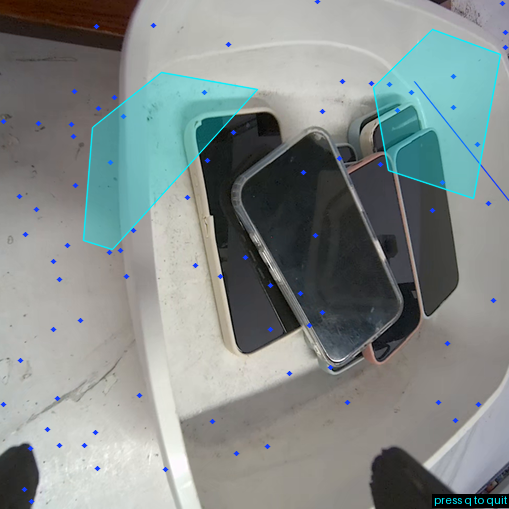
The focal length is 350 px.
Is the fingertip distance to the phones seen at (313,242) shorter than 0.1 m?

No.

